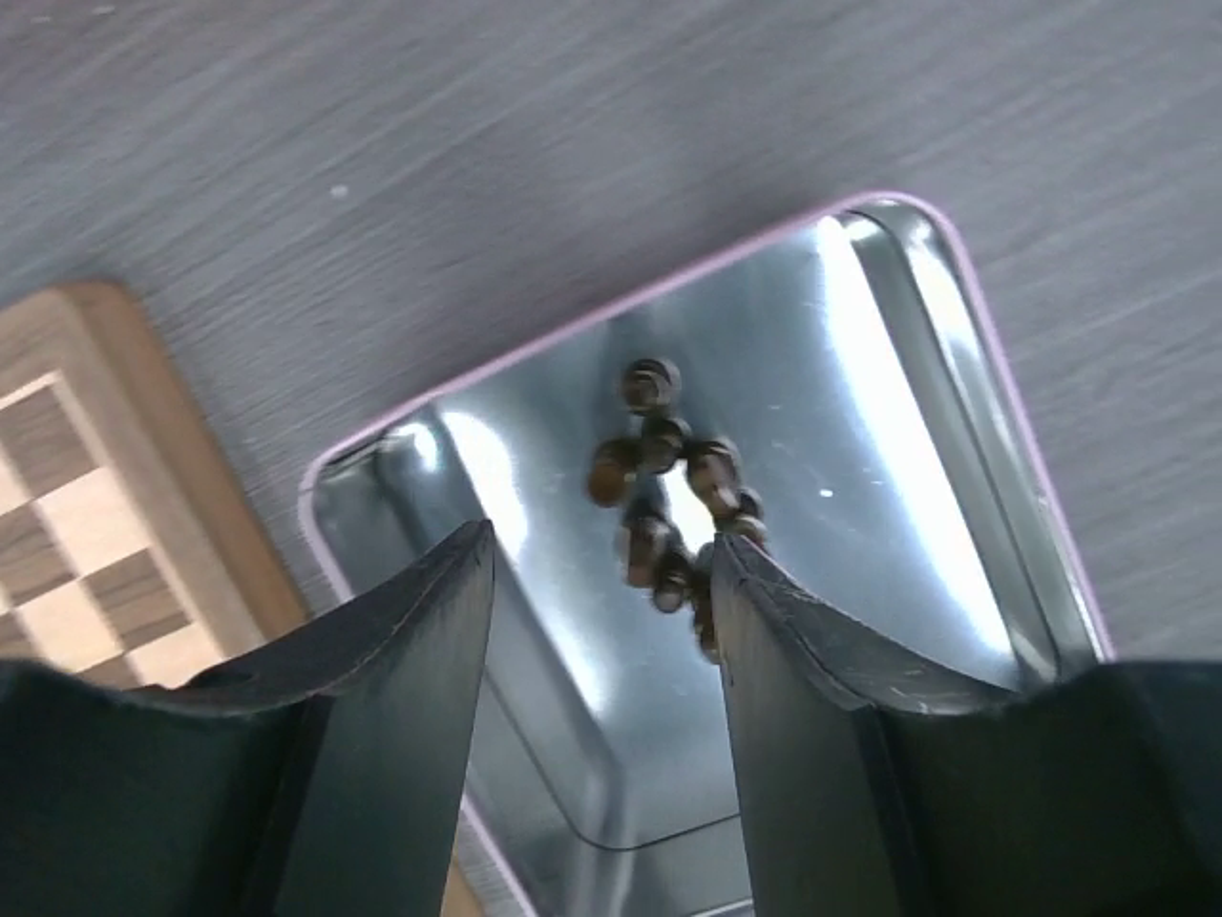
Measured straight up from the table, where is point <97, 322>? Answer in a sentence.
It's 21 millimetres up.
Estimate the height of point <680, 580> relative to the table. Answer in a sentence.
Its height is 28 millimetres.
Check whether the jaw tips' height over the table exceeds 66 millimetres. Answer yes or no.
Yes.
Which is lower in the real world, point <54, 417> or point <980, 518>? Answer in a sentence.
It's point <980, 518>.
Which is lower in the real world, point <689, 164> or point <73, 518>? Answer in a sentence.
It's point <689, 164>.
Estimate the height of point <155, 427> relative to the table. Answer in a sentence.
Its height is 22 millimetres.
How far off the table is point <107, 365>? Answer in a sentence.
Its height is 25 millimetres.
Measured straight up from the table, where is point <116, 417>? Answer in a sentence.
It's 25 millimetres up.
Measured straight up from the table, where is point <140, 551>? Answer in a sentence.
It's 26 millimetres up.
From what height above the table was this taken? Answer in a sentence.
The camera is at 240 millimetres.
